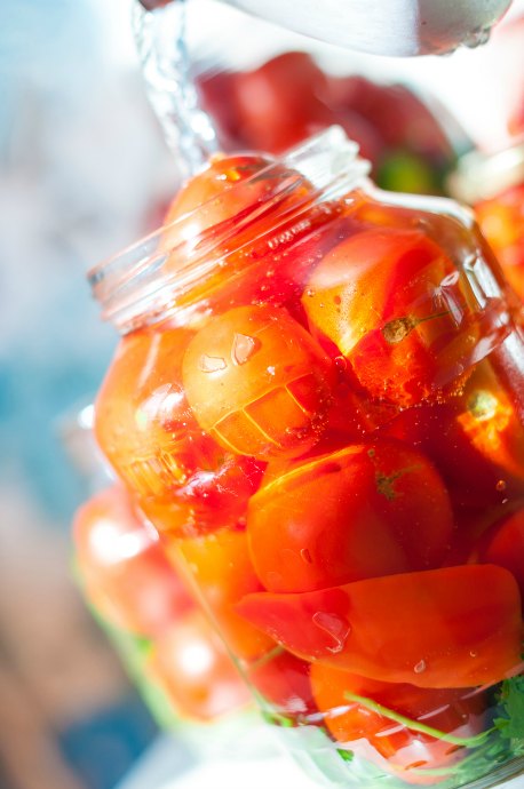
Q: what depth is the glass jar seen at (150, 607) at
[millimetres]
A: approx. 525 mm
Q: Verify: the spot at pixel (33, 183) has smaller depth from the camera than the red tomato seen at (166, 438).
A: no
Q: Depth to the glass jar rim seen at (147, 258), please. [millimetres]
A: approx. 401 mm
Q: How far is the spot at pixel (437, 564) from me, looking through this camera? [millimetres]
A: approx. 362 mm
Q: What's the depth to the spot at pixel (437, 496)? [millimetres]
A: approx. 361 mm
